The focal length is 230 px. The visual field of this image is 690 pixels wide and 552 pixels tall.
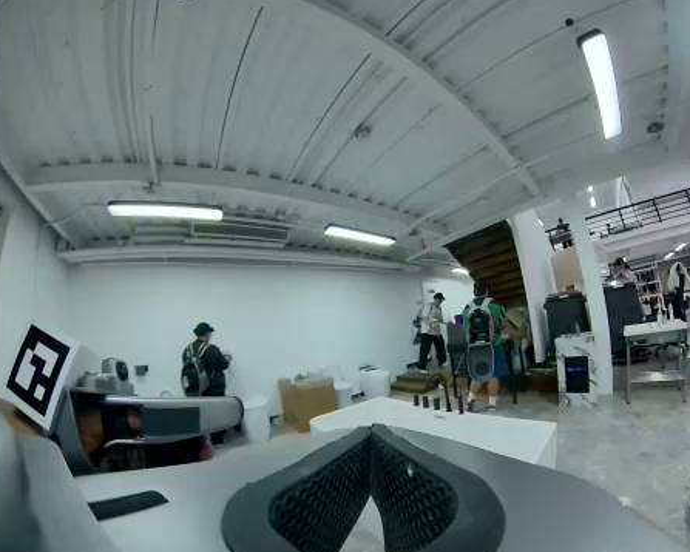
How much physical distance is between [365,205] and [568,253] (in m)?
3.845

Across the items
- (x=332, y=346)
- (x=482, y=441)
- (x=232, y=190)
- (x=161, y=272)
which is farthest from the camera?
(x=332, y=346)

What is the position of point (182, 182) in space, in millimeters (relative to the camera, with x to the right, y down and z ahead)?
(-1521, -911, 1967)

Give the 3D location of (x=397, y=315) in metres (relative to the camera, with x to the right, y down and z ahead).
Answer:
(1.190, 0.883, 5.130)

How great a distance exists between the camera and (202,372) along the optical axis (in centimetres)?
251.0

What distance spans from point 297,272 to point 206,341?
1.964 metres

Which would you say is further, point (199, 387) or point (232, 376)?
point (232, 376)

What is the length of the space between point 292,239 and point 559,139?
399.7 centimetres

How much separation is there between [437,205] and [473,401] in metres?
2.843

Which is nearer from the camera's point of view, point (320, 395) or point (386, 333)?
point (320, 395)

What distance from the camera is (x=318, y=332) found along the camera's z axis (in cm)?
404.3

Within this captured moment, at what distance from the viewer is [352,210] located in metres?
2.935

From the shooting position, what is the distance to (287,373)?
11.555ft

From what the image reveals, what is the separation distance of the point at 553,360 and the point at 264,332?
4392 millimetres

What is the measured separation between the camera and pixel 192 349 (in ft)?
8.628

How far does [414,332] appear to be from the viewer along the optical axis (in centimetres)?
528.4

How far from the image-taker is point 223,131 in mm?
1774

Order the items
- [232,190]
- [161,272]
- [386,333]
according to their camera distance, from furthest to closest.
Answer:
[386,333] > [161,272] > [232,190]

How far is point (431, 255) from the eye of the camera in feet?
16.492

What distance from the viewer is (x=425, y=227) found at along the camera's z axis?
3.671 metres

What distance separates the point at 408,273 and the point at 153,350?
533.7cm

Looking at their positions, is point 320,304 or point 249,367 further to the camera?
point 320,304

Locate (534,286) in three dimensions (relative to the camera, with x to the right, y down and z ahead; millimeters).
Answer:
(2933, 64, 2958)
